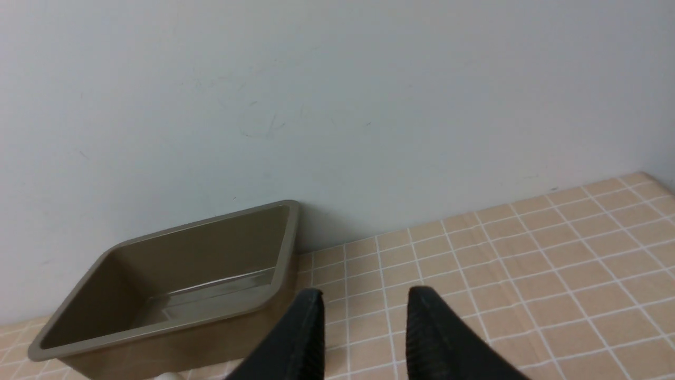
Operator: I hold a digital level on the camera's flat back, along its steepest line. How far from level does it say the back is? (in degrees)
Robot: 65
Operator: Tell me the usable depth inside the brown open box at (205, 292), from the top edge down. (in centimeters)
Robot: 9.0
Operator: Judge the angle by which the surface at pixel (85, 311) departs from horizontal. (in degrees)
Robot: 78
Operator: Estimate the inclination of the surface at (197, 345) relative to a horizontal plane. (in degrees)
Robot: 75
